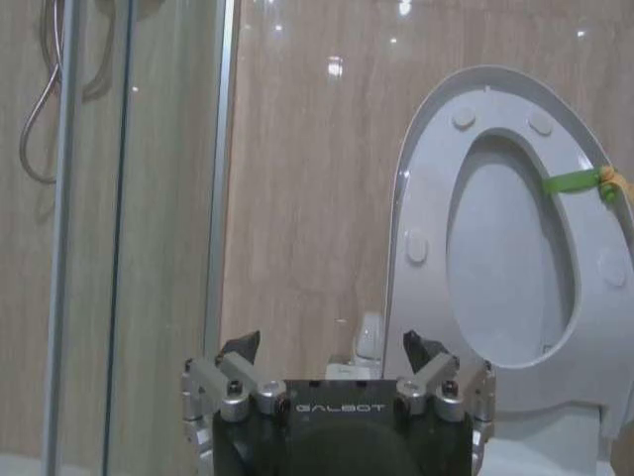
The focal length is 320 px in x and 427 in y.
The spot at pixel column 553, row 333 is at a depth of 20.5 inches.
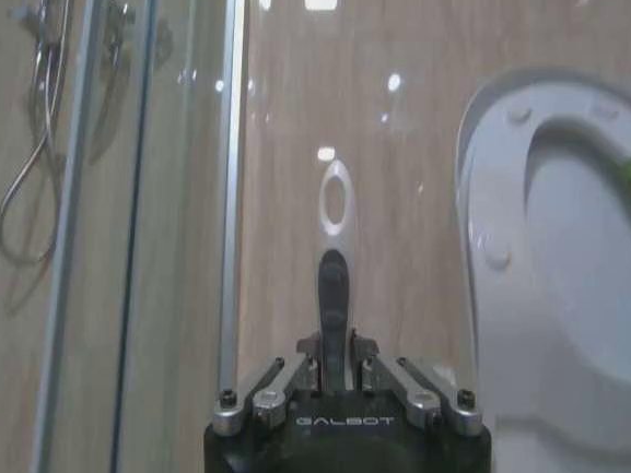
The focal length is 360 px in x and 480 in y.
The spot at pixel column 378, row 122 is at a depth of 36.6 inches.
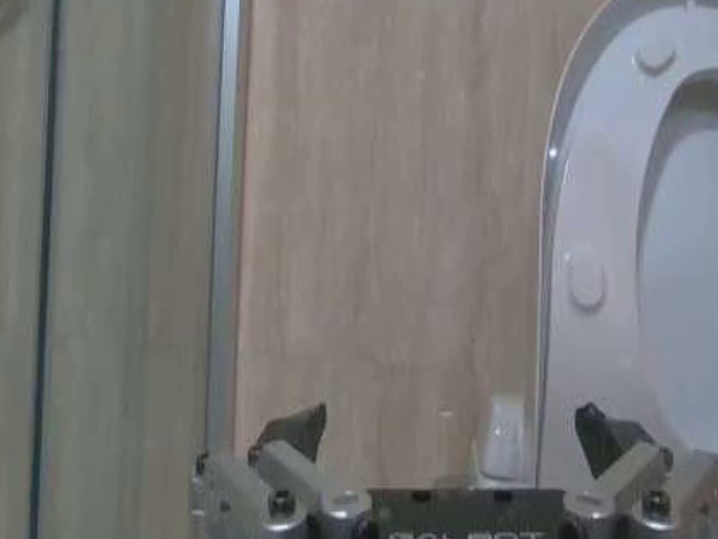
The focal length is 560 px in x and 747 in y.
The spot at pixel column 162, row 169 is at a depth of 31.9 inches.
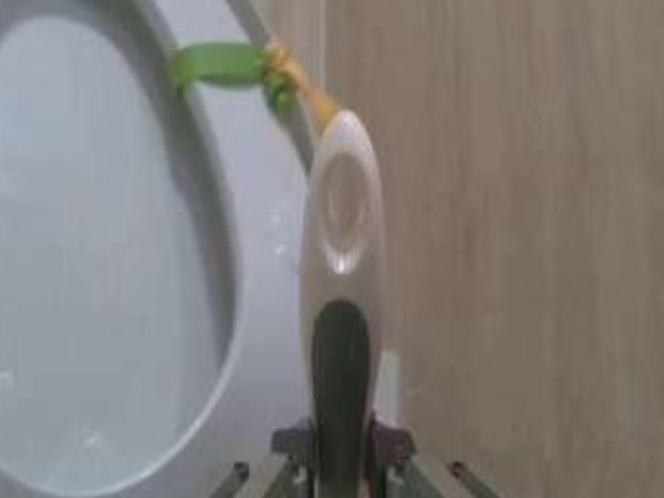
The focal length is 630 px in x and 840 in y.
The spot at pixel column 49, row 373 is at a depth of 15.9 inches.
